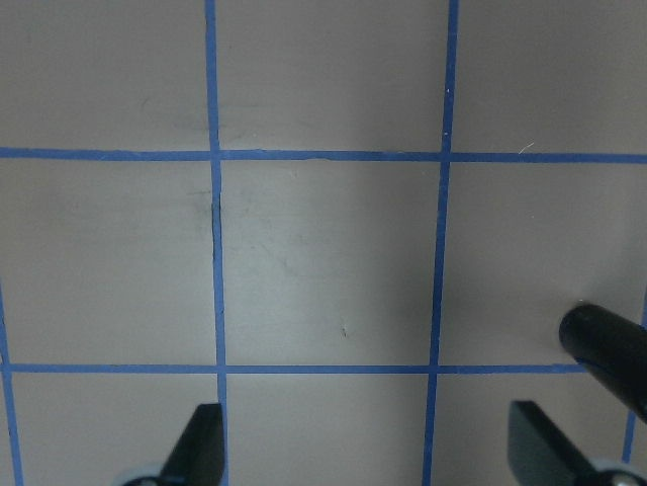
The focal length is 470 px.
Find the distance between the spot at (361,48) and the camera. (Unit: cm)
Approximately 47 centimetres.
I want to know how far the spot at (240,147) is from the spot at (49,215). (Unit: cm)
My estimate is 22 centimetres.
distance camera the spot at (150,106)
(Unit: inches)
19 inches or so.
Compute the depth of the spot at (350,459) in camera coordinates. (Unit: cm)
About 55 centimetres from the camera.
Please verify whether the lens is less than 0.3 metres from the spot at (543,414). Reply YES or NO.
YES
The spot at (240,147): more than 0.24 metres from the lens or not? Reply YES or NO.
YES
